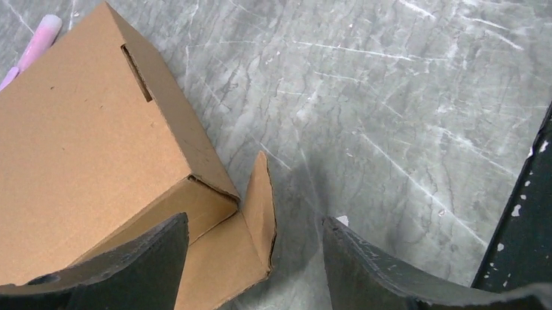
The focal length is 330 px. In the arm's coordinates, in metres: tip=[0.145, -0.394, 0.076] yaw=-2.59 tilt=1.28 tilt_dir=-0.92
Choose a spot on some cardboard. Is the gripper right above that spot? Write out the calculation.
Cardboard: at (83, 157)
Where the gripper would land: (272, 233)
Gap right in the picture ≈ -0.112 m
Gap up in the picture ≈ 0.048 m
Picture right, in the arm's axes = (cos(yaw), sin(yaw)) = (cos(-2.59), sin(-2.59)) = (-0.852, -0.524)
Picture up, in the arm's axes = (-sin(yaw), cos(yaw)) = (0.524, -0.852)
Move = gap right × picture right + gap up × picture up = -0.112 × (-0.852, -0.524) + 0.048 × (0.524, -0.852) = (0.121, 0.018) m
New position = tip + move = (0.145, -0.394) + (0.121, 0.018) = (0.266, -0.376) m
Length of the move = √(0.121² + 0.018²) = 0.122 m
Lined up (within 0.02 m)? 0.122 ≥ 0.02, so no
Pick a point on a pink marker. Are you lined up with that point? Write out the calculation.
Pink marker: at (48, 29)
Where the gripper would land: (272, 233)
Gap right in the picture ≈ -0.270 m
Gap up in the picture ≈ 0.253 m
Picture right, in the arm's axes = (cos(yaw), sin(yaw)) = (cos(-2.59), sin(-2.59)) = (-0.852, -0.524)
Picture up, in the arm's axes = (-sin(yaw), cos(yaw)) = (0.524, -0.852)
Move = gap right × picture right + gap up × picture up = -0.270 × (-0.852, -0.524) + 0.253 × (0.524, -0.852) = (0.363, -0.074) m
New position = tip + move = (0.145, -0.394) + (0.363, -0.074) = (0.508, -0.468) m
Length of the move = √(0.363² + (-0.074)²) = 0.370 m
Lined up (within 0.02 m)? 0.370 ≥ 0.02, so no
